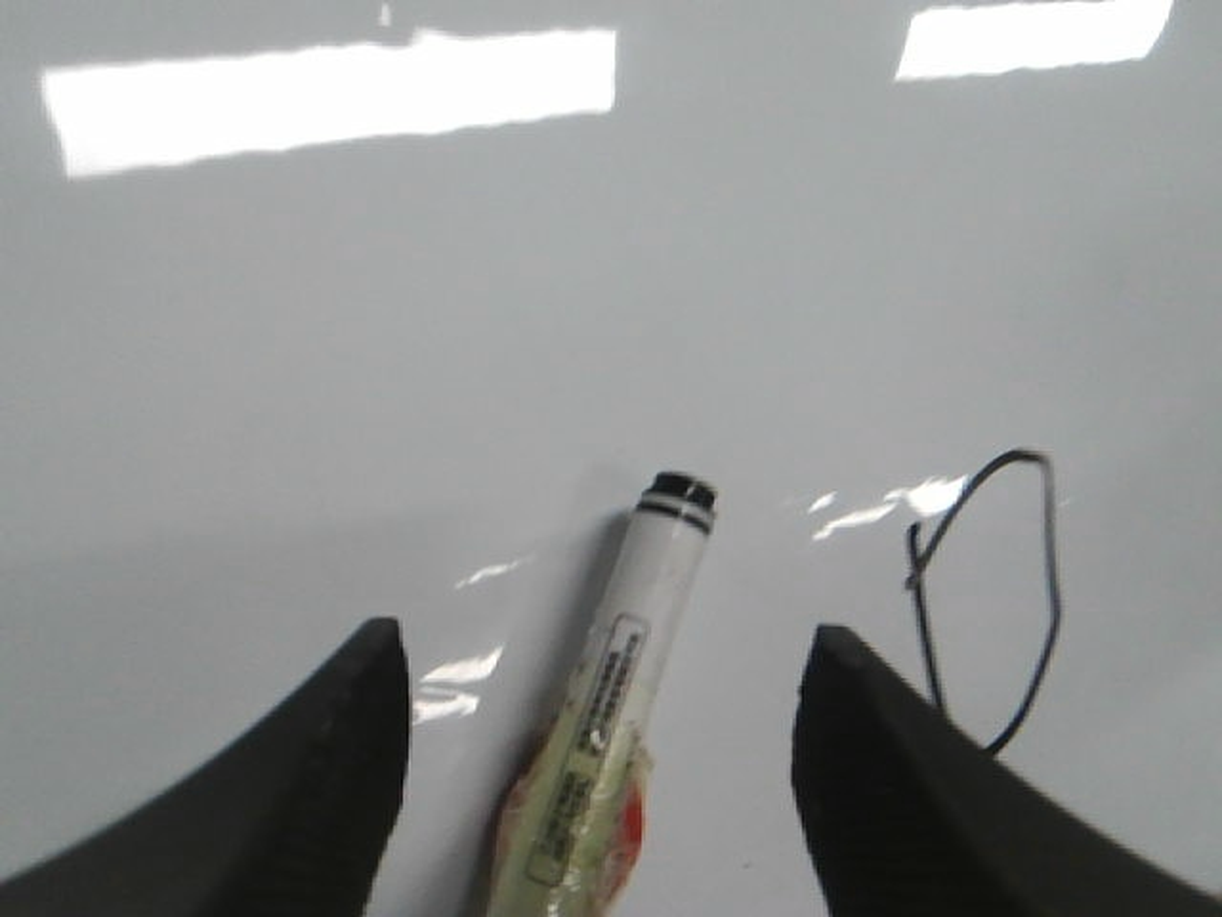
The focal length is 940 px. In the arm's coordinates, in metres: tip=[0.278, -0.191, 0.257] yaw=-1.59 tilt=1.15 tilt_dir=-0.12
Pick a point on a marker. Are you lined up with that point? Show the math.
Marker: at (623, 698)
Where the gripper would land if lowered straight down: (517, 868)
Error right in the picture ≈ 0.014 m
Error up in the picture ≈ 0.024 m
Picture right, in the arm's axes = (cos(yaw), sin(yaw)) = (cos(-1.59), sin(-1.59)) = (-0.019, -1.000)
Picture up, in the arm's axes = (-sin(yaw), cos(yaw)) = (1.000, -0.019)
Move = error right × picture right + error up × picture up = 0.014 × (-0.019, -1.000) + 0.024 × (1.000, -0.019) = (0.024, -0.014) m
Target = tip + move = (0.278, -0.191) + (0.024, -0.014) = (0.302, -0.205) m
Length of the move = √(0.024² + (-0.014)²) = 0.028 m
Lined up (within 0.02 m)? 0.028 ≥ 0.02, so no
